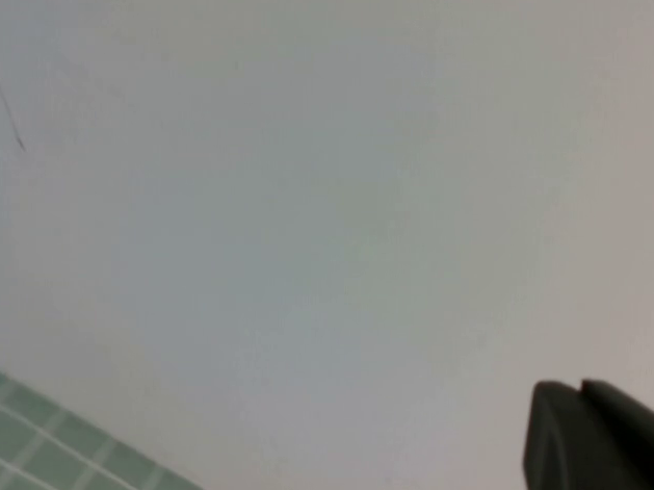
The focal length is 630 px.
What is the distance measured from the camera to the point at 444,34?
345 millimetres

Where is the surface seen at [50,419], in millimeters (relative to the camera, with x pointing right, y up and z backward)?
(-229, -145, -521)

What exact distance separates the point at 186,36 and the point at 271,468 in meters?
0.352

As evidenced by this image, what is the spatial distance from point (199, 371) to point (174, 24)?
10.32 inches

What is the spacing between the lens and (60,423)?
525 mm

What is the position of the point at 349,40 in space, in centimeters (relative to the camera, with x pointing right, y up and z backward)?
(1.3, 11.5, -35.7)

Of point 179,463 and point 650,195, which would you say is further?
point 179,463

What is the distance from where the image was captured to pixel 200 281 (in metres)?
0.461

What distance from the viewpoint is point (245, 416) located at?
509 mm

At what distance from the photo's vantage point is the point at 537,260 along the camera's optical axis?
39.8cm

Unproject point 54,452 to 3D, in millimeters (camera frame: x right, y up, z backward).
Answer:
(-217, -165, -501)

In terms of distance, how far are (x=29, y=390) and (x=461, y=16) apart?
0.444 metres

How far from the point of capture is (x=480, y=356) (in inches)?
17.83

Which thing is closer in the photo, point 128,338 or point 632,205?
point 632,205

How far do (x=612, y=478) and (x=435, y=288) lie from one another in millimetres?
345

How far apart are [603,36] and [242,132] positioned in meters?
0.209

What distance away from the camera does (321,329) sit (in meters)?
0.465

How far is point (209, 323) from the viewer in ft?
1.561

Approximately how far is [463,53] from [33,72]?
265 mm

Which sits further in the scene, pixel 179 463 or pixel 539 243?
pixel 179 463

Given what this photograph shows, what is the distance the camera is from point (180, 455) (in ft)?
1.763
